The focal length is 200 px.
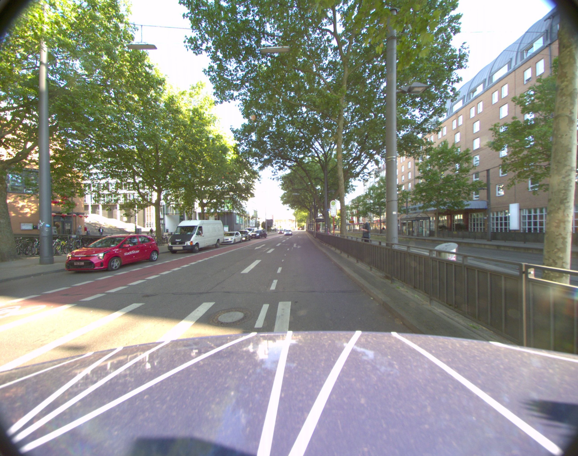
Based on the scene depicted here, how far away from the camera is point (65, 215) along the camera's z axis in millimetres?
11789

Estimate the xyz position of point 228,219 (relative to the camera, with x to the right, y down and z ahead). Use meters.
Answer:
(-18.09, -3.18, 59.36)

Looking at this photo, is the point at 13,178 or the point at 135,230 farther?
the point at 135,230

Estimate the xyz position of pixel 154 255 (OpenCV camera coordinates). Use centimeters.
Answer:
(-721, 135, 1076)

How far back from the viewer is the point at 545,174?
13.8 metres

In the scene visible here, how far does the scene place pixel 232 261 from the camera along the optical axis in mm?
10667

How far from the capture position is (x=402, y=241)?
75.9ft

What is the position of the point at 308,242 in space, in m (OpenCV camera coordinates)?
(2.11, 1.37, 23.51)

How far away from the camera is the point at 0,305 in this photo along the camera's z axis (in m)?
5.01

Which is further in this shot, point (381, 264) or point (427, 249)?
point (427, 249)

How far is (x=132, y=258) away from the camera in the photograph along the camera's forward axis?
30.6 ft

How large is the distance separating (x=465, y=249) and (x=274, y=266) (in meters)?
14.7

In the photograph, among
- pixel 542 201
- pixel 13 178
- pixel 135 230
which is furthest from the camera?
pixel 135 230

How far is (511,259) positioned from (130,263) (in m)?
18.7

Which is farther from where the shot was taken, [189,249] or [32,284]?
[189,249]

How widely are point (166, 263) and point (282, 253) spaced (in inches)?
264

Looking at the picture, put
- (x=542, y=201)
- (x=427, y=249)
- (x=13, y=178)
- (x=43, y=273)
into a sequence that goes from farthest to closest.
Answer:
(x=542, y=201)
(x=427, y=249)
(x=13, y=178)
(x=43, y=273)

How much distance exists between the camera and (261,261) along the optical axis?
10.4 metres

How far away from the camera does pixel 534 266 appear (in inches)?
332

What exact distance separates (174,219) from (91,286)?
234 ft

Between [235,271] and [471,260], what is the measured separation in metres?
11.5

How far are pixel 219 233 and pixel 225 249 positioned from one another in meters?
2.01

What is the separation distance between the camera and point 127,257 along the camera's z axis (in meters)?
9.08
